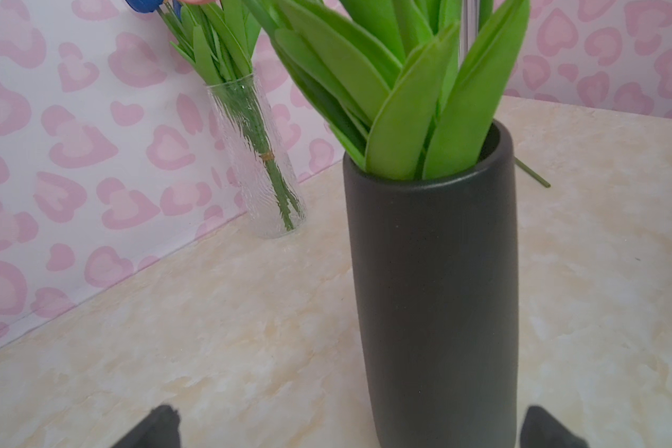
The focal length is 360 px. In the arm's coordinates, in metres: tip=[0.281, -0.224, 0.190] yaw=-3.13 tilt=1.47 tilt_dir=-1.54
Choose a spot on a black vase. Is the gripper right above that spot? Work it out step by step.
Black vase: pixel (431, 232)
Where the gripper would land: below the image
Error right in the image: about 0.037 m
Error up in the image: about 0.055 m
Image right, in the arm's axes = (cos(yaw), sin(yaw)) = (cos(-3.13), sin(-3.13)) = (-1.000, -0.012)
Image up, in the arm's axes = (-sin(yaw), cos(yaw)) = (0.012, -1.000)
Move = error right * image right + error up * image up = 0.037 * (-1.000, -0.012) + 0.055 * (0.012, -1.000) = (-0.036, -0.055) m
Target = tip + move = (0.281, -0.224) + (-0.036, -0.055) = (0.245, -0.279) m
Length of the move = sqrt((-0.036)^2 + (-0.055)^2) = 0.066 m
Lined up (within 0.02 m)? 0.066 >= 0.02, so no
